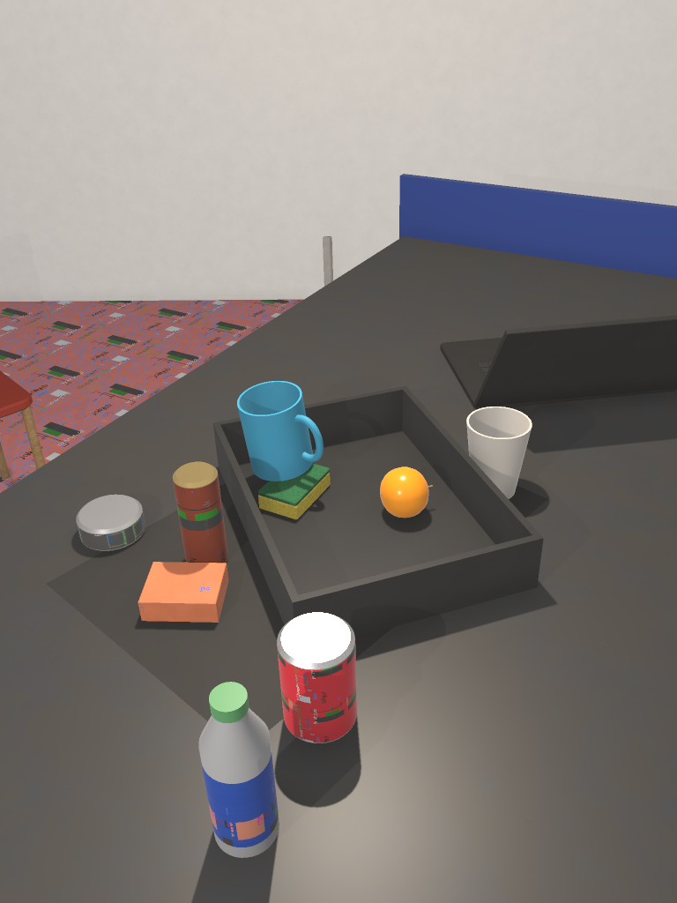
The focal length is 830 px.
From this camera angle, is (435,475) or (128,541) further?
(435,475)

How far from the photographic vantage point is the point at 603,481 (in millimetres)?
1178

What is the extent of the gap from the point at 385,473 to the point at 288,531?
0.187 m

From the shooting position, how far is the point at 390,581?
90.7 centimetres

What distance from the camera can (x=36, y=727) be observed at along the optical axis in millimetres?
841

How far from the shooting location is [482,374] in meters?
1.437

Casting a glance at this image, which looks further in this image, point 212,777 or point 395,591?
point 395,591

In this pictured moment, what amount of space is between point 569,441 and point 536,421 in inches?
2.82

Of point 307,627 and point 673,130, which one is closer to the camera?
point 307,627

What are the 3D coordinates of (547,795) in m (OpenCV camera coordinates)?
(0.191, 0.314, 0.759)

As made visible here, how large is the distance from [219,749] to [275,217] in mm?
3570

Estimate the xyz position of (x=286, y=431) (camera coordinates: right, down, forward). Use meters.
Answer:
(-0.069, -0.026, 1.098)

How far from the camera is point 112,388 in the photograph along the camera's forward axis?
11.215ft

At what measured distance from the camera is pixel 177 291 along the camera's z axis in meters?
4.180

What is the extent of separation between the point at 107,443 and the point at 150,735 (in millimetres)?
584

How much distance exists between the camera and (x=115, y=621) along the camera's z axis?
966mm

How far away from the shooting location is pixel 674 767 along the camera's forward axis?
78.1cm
